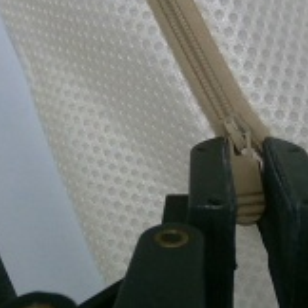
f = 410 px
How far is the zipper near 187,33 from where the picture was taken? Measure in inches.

I'd say 4.1in.

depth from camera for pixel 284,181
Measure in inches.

Its depth is about 3.0in.

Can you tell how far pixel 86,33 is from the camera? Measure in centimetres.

12.8cm, roughly.

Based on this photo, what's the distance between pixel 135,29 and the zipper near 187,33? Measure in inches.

roughly 0.7in

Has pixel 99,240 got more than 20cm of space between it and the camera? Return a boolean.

false

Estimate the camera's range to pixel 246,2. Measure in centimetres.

Approximately 11.0cm.

